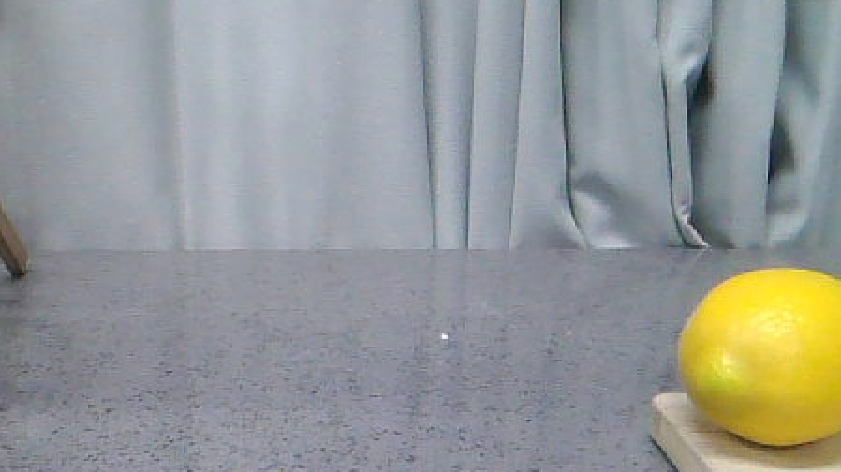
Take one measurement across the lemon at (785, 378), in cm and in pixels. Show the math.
True size ≈ 6.5 cm
Endpoints: (785, 268), (785, 444)
Apparent size = 444 − 268 = 176 px
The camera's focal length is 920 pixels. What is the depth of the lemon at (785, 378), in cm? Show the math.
Depth = focal length × true size / apparent size = 920 × 6.5 / 176 = 34.0 cm
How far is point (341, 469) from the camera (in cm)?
37.4
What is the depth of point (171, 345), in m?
0.514
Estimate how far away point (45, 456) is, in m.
0.387
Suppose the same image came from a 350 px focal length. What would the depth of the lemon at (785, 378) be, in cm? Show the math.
Depth = focal length × true size / apparent size = 350 × 6.5 / 176 = 12.9 cm
